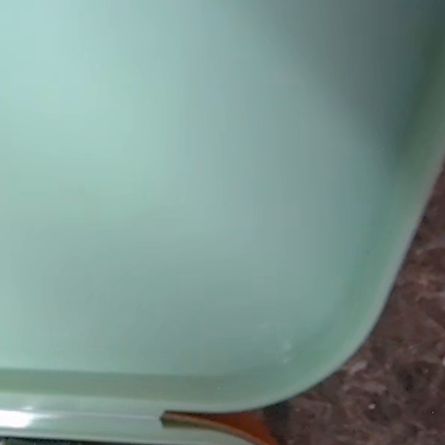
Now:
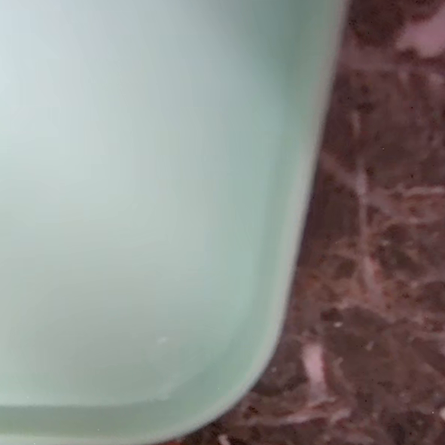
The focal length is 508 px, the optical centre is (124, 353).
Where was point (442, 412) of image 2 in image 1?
[444, 361]
